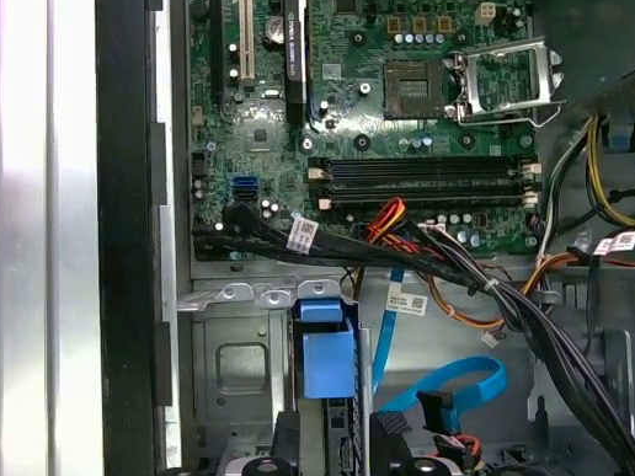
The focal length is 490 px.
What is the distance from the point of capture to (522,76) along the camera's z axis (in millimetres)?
354

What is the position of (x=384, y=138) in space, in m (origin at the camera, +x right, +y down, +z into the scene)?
(0.048, -0.072, 0.354)

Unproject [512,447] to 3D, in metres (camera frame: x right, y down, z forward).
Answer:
(0.146, 0.156, 0.362)

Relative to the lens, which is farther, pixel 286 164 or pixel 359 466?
pixel 286 164

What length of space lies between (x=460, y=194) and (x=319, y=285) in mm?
182

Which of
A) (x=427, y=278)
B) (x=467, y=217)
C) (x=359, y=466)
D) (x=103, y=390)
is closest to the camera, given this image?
(x=103, y=390)

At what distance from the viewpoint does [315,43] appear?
0.355 metres

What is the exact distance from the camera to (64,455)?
34.6cm

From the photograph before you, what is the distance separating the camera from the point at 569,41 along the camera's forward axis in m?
0.332

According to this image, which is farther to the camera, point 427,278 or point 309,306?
point 427,278

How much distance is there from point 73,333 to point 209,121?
7.26 inches

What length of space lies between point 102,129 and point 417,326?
0.863ft

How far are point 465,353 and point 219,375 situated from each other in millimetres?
183

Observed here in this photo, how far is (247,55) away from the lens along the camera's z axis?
338 mm

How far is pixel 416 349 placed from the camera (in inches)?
14.35

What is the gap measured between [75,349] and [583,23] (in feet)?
1.354

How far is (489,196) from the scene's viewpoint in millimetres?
347

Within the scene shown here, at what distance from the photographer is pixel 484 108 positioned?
0.356 m

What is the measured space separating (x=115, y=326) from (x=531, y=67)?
1.059ft

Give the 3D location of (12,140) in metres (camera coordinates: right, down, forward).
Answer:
(-0.226, -0.072, 0.355)

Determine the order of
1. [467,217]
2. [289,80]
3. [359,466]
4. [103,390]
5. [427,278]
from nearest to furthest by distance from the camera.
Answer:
1. [103,390]
2. [359,466]
3. [289,80]
4. [427,278]
5. [467,217]

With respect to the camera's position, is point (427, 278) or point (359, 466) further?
point (427, 278)

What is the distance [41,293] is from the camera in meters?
0.352
